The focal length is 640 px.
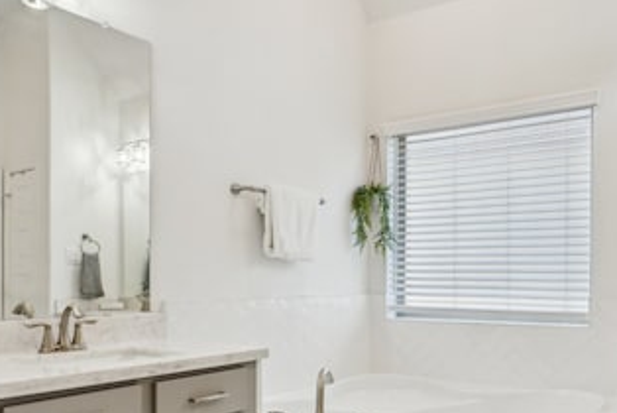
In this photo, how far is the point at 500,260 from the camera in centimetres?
333

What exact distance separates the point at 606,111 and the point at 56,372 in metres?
2.67

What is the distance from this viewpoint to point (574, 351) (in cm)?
299

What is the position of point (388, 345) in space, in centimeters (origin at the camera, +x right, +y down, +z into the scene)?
(46, 80, 358)

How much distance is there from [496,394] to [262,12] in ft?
7.12

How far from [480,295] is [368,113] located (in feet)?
4.14

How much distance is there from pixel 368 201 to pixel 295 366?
1043 mm

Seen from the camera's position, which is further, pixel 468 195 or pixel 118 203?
pixel 468 195

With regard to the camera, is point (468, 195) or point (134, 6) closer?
point (134, 6)

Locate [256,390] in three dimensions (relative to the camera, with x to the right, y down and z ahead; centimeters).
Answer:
(-18, 63, 212)

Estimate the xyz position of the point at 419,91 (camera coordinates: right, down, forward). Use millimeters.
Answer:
(635, -636, 3673)

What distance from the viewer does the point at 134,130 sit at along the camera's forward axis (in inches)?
97.7

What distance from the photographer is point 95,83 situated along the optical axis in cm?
240

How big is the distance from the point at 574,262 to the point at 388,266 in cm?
105

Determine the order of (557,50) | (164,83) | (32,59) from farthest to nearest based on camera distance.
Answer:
(557,50), (164,83), (32,59)

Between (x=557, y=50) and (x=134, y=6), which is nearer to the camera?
(x=134, y=6)

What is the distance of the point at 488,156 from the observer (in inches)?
135

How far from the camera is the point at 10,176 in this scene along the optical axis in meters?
2.10

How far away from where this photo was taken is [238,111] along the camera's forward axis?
2.96m

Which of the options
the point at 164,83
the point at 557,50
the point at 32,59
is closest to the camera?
the point at 32,59

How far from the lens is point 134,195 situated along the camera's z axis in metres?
2.44

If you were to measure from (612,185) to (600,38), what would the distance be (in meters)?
0.72

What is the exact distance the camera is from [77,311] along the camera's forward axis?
220 cm
